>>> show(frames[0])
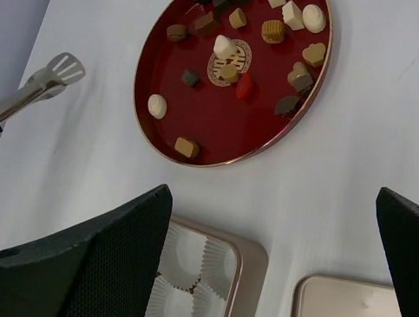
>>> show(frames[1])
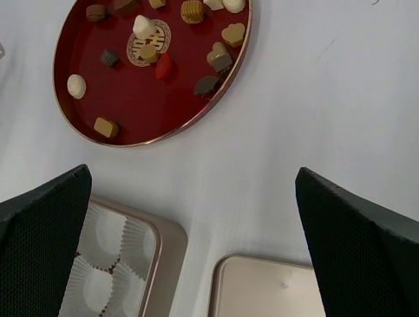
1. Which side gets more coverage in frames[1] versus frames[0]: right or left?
right
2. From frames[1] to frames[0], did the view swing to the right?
no
